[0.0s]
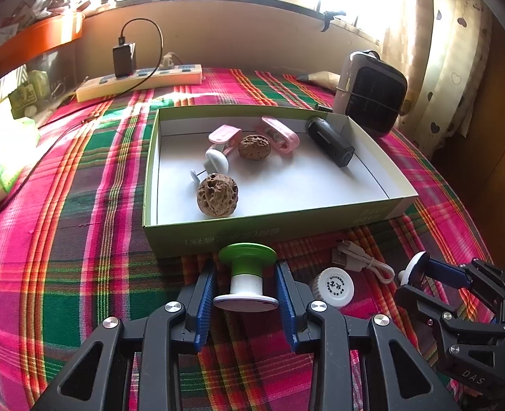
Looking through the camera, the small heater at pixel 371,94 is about 25.9 centimetres away.
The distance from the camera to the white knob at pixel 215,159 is 16.0 centimetres.
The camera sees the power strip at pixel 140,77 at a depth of 29.3 centimetres.
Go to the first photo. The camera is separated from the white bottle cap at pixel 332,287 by 11.5 centimetres.
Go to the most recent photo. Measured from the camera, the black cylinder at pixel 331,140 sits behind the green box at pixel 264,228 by 9.2 centimetres.
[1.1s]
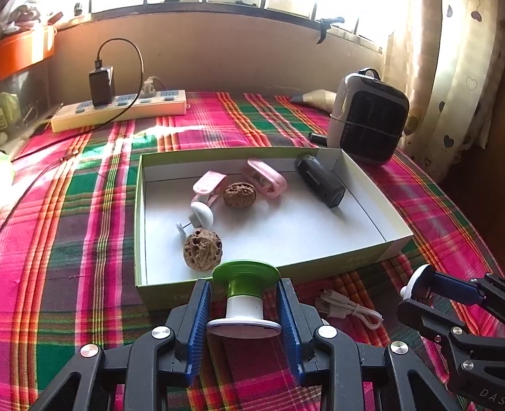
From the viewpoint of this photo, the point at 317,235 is 22.7 centimetres away.
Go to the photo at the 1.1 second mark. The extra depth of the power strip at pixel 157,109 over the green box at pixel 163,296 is 23.0 centimetres.
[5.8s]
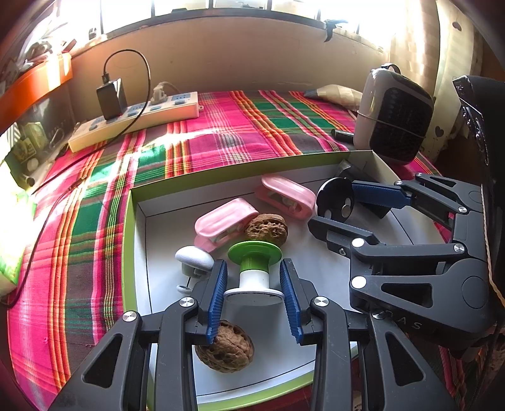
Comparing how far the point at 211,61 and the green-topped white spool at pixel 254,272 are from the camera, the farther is the point at 211,61.
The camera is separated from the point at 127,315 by 6.2 centimetres.
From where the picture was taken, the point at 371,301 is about 6.7 centimetres away.
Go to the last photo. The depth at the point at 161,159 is 20.2 centimetres.
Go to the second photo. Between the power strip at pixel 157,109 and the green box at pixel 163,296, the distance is 33.5 centimetres.
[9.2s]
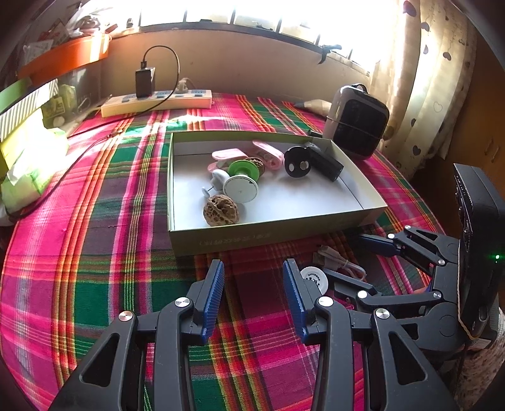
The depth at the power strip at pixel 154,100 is 31.3 centimetres.
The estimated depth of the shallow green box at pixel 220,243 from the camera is 14.8 centimetres.
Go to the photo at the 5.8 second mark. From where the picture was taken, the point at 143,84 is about 34.1 centimetres away.
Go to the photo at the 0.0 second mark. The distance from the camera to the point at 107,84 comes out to 27.5 centimetres.
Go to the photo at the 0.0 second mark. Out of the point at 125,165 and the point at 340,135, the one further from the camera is the point at 340,135.
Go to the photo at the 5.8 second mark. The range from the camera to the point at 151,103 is 26.5 centimetres.
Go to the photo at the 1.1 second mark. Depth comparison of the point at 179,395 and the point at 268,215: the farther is the point at 268,215.
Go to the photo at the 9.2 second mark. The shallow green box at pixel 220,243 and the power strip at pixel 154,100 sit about 35.4 centimetres from each other.
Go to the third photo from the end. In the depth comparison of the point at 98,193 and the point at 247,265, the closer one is the point at 247,265.
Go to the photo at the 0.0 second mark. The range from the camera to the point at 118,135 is 20.5 centimetres.
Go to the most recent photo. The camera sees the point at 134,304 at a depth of 11.6 centimetres.
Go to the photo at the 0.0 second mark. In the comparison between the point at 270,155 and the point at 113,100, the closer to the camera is the point at 270,155.
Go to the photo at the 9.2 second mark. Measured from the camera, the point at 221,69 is 45.6 centimetres away.
